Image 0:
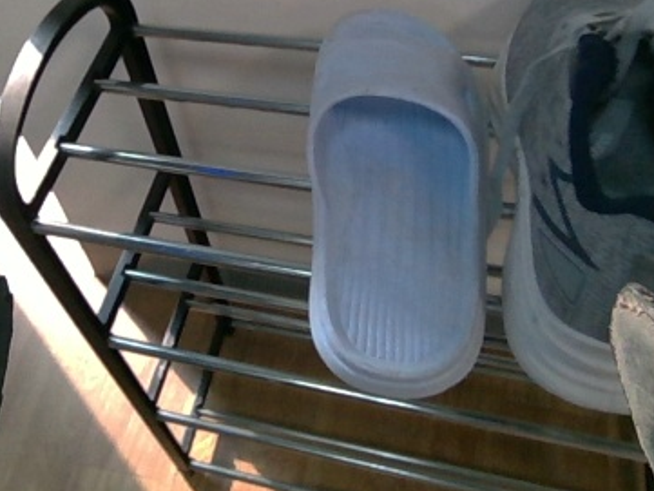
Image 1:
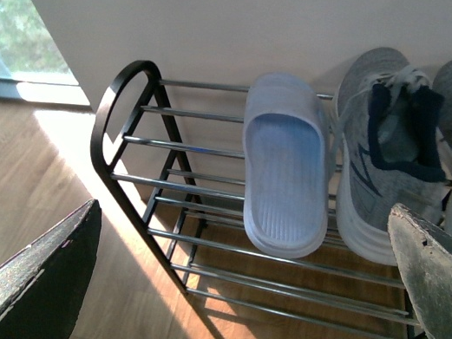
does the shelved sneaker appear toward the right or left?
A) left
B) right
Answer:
B) right
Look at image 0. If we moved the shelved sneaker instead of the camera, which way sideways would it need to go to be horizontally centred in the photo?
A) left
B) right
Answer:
A) left
